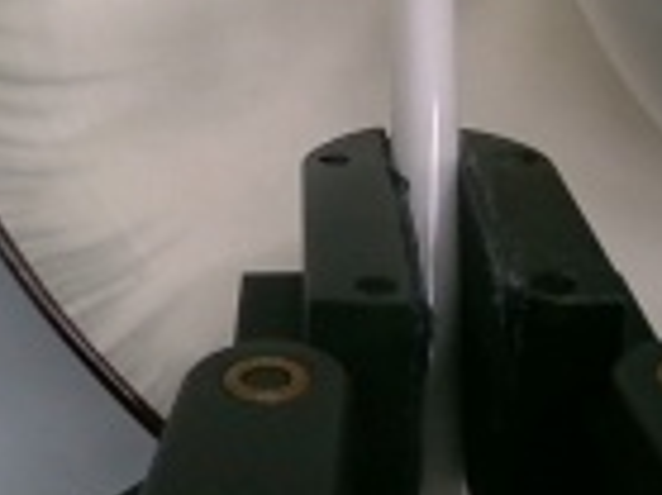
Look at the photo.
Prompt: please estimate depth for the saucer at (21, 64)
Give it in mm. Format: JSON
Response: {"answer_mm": 108}

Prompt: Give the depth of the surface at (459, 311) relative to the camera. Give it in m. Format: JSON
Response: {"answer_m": 0.093}

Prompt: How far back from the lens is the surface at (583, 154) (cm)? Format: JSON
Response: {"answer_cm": 13.3}

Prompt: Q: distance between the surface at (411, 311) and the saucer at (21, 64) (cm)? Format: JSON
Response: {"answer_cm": 5.5}

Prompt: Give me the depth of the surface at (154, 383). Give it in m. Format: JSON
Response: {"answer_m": 0.092}

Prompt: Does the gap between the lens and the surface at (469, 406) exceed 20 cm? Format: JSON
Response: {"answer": false}

